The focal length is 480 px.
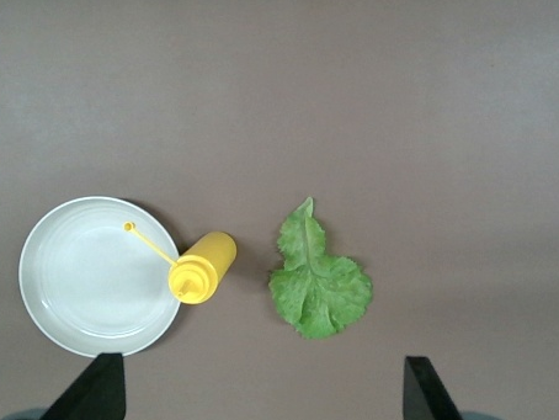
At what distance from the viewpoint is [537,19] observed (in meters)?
0.539

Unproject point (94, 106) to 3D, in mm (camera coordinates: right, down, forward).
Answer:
(-224, -125, 580)

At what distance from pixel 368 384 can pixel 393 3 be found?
469 mm

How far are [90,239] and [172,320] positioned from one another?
14.3 centimetres

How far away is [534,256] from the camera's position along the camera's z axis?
57.4 centimetres

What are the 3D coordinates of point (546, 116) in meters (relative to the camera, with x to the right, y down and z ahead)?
(0.320, -0.112, 0.553)

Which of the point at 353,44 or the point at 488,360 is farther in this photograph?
the point at 488,360

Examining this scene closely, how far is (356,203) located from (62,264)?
14.55 inches

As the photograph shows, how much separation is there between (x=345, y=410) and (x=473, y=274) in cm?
23.7

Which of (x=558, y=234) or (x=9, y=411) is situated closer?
(x=558, y=234)

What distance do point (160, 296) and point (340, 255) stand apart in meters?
0.227

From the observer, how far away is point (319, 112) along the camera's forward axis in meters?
0.567

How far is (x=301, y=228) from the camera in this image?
1.880 feet

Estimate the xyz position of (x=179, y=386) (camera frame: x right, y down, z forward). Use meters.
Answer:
(-0.127, 0.224, 0.618)

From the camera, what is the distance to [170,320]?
0.582 meters

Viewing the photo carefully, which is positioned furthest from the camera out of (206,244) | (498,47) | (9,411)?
(9,411)

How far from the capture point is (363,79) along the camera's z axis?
0.559 meters

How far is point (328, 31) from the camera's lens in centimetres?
55.4

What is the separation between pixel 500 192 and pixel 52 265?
55.6 cm

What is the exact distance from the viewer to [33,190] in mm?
597

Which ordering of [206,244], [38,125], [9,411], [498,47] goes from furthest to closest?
1. [9,411]
2. [38,125]
3. [498,47]
4. [206,244]

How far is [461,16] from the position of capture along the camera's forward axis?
1.785 ft

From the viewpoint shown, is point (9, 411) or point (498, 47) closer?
point (498, 47)
